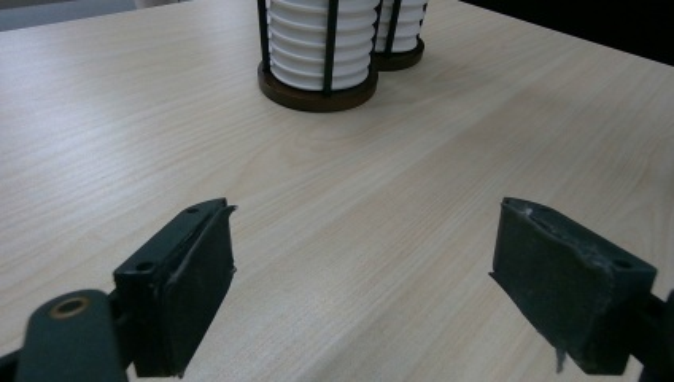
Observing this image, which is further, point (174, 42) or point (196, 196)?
point (174, 42)

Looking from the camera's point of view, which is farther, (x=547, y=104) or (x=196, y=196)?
(x=547, y=104)

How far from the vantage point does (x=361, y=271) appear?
0.576 ft

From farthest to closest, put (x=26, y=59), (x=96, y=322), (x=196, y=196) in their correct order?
(x=26, y=59), (x=196, y=196), (x=96, y=322)

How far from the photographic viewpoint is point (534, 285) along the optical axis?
0.083m

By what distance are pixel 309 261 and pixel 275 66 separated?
176 mm

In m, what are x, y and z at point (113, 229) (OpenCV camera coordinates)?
(-0.119, 0.020, 0.182)

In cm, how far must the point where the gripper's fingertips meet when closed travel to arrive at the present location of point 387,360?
7.2

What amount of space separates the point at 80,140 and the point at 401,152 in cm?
22.2

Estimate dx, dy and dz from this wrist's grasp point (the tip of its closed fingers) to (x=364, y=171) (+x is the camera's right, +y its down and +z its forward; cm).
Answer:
(0.9, -2.1, 11.8)

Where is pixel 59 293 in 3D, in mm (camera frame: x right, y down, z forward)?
(-125, 46, 155)

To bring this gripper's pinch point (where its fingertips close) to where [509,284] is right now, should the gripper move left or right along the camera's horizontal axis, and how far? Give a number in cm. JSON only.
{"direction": "right", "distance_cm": 3.7}

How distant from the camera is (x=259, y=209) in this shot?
201 mm

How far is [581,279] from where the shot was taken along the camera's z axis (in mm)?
69

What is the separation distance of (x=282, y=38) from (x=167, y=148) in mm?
115

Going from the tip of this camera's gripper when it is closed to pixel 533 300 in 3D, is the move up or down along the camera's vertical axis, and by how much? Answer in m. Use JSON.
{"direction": "down", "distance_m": 0.019}

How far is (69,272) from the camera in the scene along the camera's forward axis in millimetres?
162

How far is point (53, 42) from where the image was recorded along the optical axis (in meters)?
0.339

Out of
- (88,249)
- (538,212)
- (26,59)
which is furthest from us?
(26,59)

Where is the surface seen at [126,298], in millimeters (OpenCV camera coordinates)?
(-38, 19, 62)

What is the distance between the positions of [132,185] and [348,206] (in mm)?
131

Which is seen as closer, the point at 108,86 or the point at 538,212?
the point at 538,212

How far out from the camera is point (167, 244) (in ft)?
0.233

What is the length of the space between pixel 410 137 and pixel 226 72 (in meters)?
0.181

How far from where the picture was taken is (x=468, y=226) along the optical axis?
20.2cm

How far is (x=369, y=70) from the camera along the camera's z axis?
302mm

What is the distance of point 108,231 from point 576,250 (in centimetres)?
20.3
